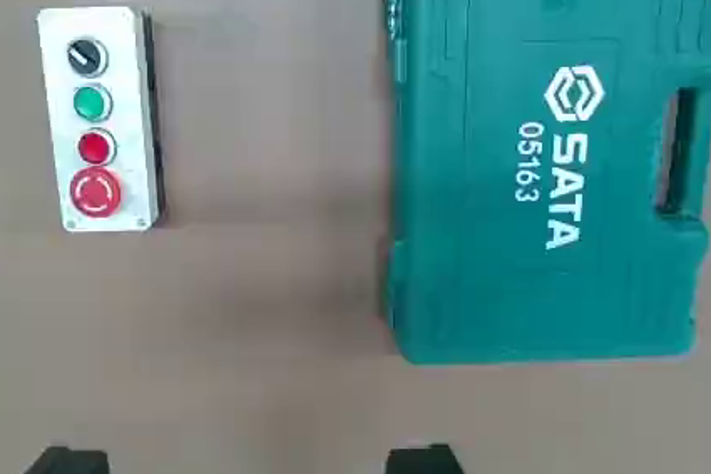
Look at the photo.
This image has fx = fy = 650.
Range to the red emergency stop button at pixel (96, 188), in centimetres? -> 49.7 centimetres.
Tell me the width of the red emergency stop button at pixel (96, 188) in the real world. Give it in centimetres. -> 3.8 centimetres.
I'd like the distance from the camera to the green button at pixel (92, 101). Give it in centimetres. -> 48.0 centimetres.
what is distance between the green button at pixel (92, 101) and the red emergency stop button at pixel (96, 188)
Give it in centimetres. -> 6.5 centimetres.
